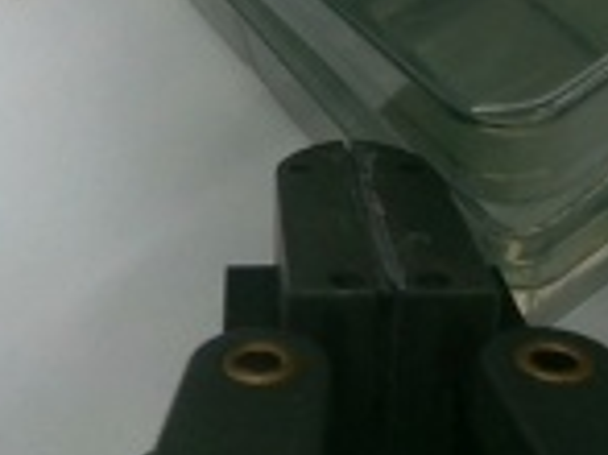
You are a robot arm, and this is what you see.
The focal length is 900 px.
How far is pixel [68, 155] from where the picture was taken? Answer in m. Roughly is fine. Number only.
0.16
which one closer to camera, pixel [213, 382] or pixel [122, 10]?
pixel [213, 382]
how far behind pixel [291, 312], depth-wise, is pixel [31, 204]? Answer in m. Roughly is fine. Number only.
0.08
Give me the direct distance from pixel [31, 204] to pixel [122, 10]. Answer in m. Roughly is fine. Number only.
0.04
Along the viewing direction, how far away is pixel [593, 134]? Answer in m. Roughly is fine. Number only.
0.10
